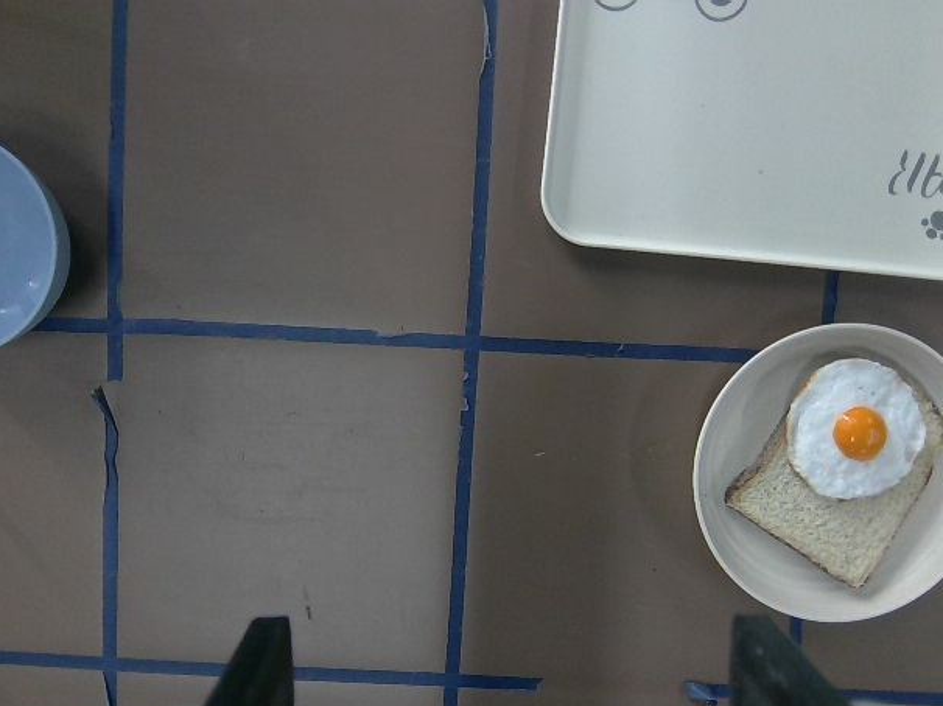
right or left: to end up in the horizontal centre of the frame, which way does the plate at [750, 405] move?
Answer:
left
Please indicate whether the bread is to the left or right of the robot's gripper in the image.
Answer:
right
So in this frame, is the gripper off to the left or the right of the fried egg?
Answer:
left
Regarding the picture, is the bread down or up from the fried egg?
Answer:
down
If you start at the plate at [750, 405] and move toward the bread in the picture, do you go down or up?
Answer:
down
